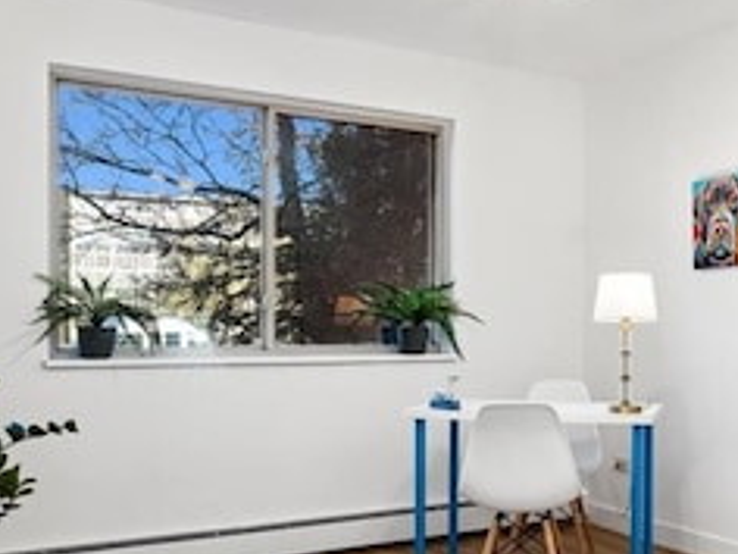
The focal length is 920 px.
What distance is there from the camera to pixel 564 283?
16.4 ft

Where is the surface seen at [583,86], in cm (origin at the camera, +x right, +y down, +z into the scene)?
(121, -106, 510)

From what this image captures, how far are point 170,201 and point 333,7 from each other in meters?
1.14

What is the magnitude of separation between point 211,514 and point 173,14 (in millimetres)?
2192

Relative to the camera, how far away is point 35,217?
4159mm

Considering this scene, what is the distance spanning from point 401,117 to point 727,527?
256 cm

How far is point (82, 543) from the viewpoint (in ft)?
13.3

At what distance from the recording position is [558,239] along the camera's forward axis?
4995mm

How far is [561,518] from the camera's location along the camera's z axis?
4.64 m

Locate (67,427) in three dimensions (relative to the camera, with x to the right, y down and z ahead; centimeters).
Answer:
(-108, 57, 374)

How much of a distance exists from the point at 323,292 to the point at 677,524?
6.79 feet

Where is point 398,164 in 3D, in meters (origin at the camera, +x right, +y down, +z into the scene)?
(0.19, -0.57, 4.88)

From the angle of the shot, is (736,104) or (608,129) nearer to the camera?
(736,104)

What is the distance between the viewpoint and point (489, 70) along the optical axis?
193 inches

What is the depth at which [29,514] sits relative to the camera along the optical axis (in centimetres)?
401

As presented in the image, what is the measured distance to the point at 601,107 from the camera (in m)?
4.94

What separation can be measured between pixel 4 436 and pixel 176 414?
2.11 feet

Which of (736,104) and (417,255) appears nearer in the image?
(736,104)

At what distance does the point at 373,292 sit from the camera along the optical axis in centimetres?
471

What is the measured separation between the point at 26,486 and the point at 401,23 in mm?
2468
